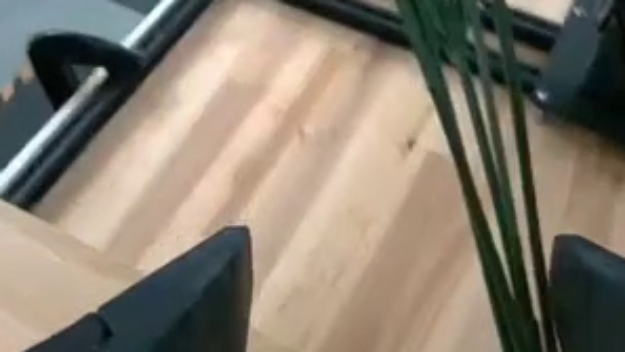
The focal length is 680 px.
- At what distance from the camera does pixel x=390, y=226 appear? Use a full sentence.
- The range from the camera to pixel x=390, y=226 is 509 mm.
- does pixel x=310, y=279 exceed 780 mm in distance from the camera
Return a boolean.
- False
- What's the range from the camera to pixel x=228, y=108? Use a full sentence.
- Pixel x=228, y=108 sits 571 mm from the camera.
